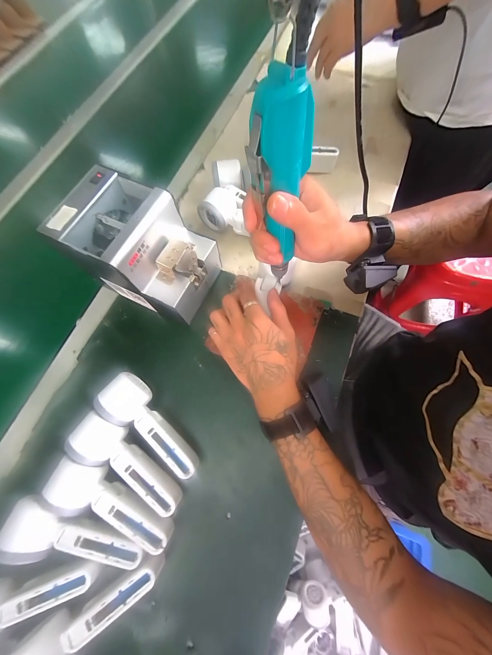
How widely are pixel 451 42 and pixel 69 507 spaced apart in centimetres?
87.8

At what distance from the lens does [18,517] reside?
10.56 inches

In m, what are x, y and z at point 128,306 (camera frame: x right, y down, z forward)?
(-0.204, -0.036, 0.403)

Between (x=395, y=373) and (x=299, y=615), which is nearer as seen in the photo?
(x=395, y=373)

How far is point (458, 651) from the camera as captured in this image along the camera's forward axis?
0.171 m

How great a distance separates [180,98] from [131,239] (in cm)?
123.6

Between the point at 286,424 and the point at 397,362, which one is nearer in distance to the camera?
the point at 286,424

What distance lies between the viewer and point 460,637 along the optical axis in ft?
0.575

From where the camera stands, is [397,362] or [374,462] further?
[397,362]

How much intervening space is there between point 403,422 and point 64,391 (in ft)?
1.756

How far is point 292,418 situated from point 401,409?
0.799 feet

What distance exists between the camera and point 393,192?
455 mm

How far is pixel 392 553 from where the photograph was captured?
8.91 inches

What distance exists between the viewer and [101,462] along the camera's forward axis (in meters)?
0.302

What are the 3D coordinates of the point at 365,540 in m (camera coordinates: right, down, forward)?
(0.118, 0.210, 0.229)

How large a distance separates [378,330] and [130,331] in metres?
0.496

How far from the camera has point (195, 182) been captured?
490 millimetres

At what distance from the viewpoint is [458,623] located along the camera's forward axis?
0.597ft

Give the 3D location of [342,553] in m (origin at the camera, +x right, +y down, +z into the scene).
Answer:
(0.095, 0.222, 0.227)

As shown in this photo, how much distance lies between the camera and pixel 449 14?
1.174 ft

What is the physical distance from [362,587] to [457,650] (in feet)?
0.218

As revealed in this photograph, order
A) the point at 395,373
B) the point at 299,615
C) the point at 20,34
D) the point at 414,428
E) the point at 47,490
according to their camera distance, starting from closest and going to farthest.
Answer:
the point at 47,490 → the point at 414,428 → the point at 395,373 → the point at 299,615 → the point at 20,34

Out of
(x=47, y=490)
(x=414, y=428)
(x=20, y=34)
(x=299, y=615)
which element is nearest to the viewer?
(x=47, y=490)
